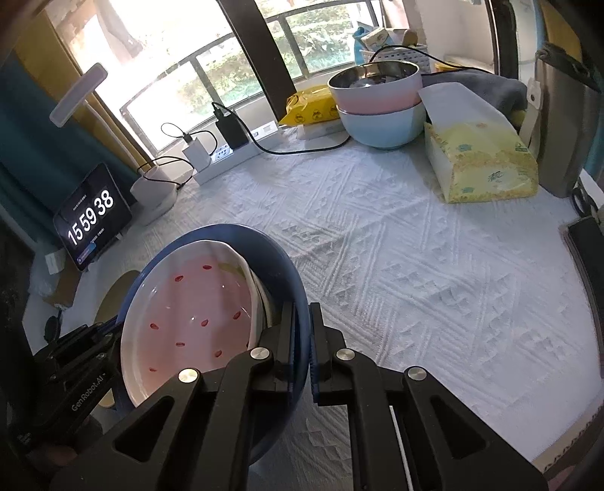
- please estimate depth for point (290, 436)
[1] 13.3 centimeters
[2] 36.1 centimeters
[3] 59.4 centimeters
[4] 21.9 centimeters
- 1
- how far is it the tissue pack near (487, 166) to the blue bowl near (279, 264)
[1] 21.1 centimeters
[2] 42.0 centimeters
- 1
- Check: the tissue pack near (487, 166) nearer than 30 centimeters to camera?
[1] No
[2] Yes
- 2
- Find how much deeper point (139, 199) is than the blue bowl near (279, 264) in this image.
[1] 28.3 centimeters
[2] 59.2 centimeters
[3] 6.5 centimeters
[4] 13.5 centimeters
- 1
- Between point (277, 270) and point (207, 91), what's closest to the camera?
[1] point (207, 91)
[2] point (277, 270)
- 2
